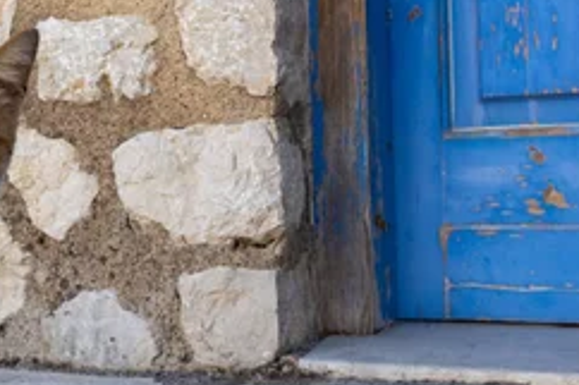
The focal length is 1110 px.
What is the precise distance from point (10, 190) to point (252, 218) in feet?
2.12

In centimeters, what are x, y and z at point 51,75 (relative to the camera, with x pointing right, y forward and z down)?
(-58, 269, -29)

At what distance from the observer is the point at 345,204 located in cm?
278

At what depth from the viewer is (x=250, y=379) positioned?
255 centimetres

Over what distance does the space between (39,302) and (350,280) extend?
77 cm

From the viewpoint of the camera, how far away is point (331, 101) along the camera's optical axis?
2.76 m

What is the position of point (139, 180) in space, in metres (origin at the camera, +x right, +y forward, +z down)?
(-0.36, 2.63, -0.03)

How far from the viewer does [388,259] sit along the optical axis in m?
2.94

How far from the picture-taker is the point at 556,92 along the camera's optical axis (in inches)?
111

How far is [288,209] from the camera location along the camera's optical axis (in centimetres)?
256

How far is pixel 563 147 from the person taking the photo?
2.83 metres

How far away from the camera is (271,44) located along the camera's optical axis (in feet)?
8.25

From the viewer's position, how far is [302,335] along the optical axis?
2.67 metres

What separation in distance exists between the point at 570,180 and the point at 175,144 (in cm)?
98

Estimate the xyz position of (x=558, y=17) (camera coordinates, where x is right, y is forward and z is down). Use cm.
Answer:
(65, 284, -43)

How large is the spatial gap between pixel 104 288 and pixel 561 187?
1.15m

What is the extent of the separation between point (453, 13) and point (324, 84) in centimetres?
42

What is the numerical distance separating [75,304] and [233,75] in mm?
689
